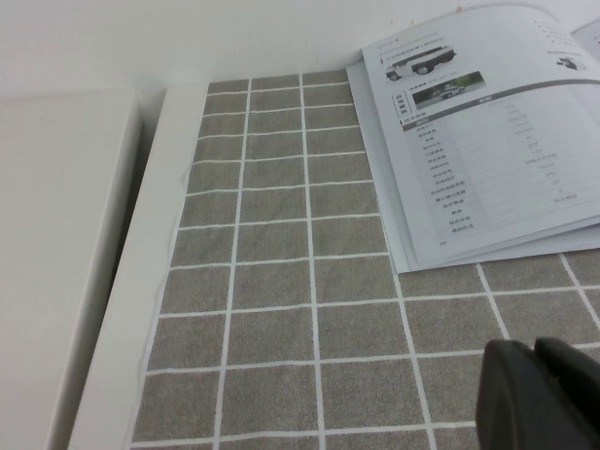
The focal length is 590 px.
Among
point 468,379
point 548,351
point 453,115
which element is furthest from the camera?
point 453,115

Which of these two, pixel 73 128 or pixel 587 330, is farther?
pixel 73 128

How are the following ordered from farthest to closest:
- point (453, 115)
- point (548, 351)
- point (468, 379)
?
point (453, 115)
point (468, 379)
point (548, 351)

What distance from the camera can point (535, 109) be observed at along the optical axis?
1.395 ft

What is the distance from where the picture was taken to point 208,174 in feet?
1.513

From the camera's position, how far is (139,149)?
1.818 feet

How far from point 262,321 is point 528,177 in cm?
19.5

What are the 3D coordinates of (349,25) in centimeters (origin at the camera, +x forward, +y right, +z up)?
(54.8, 4.6, 18.4)

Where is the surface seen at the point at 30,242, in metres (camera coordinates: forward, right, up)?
(0.415, -0.189, -0.012)

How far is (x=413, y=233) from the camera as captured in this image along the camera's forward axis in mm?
383

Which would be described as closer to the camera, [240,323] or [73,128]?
[240,323]

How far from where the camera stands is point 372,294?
0.347m

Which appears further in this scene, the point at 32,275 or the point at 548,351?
the point at 32,275

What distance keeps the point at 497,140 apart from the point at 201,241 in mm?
218

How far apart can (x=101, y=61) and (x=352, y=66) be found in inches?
9.38

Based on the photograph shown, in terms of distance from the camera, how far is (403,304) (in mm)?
338

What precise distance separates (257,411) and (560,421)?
0.749 feet

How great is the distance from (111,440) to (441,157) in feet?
0.934

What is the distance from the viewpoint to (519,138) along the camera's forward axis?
40.9 cm

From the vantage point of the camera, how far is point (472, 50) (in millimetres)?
502

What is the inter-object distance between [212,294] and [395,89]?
25.3cm

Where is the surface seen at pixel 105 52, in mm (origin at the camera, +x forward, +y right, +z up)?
(552, -181, 160)

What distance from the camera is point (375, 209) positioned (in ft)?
1.344
